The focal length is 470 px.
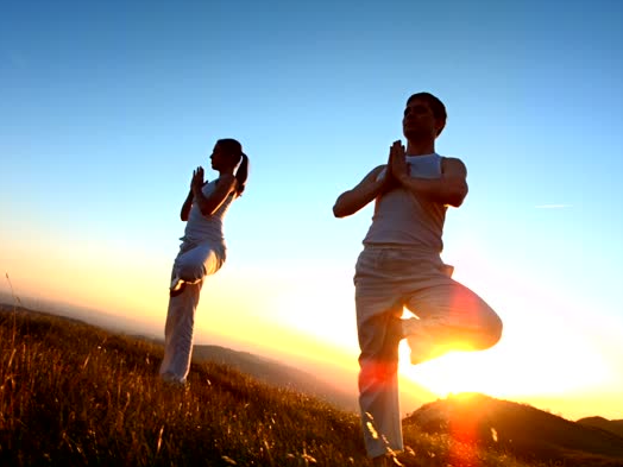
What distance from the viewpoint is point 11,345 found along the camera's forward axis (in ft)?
10.3

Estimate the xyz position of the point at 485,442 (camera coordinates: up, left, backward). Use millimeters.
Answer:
(-4530, -3755, -10602)

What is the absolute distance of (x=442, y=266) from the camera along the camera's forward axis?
3.88 meters

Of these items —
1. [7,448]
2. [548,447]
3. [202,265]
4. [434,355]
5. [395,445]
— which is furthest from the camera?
[548,447]

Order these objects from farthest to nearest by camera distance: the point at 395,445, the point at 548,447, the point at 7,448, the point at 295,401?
the point at 548,447 > the point at 295,401 > the point at 395,445 > the point at 7,448

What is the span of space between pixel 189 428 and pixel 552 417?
82.2ft

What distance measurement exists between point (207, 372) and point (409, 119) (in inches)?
269

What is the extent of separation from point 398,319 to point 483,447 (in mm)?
6568

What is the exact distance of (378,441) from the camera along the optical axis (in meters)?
3.59

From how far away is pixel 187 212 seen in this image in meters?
7.24

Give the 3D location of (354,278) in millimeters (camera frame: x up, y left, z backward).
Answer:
(-397, -378, -4220)

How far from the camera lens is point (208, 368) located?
9.68 metres

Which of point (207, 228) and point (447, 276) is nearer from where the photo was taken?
point (447, 276)

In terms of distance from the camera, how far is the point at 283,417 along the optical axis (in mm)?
4981

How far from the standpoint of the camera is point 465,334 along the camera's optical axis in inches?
127

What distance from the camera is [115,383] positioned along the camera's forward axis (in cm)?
343

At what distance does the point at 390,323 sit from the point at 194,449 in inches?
79.4

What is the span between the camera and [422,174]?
4.12m

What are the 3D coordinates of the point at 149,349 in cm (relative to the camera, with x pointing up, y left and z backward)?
(-255, 355, -1017)

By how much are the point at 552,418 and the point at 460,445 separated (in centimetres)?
1949

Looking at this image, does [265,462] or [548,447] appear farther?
[548,447]

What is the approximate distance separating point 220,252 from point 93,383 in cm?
338
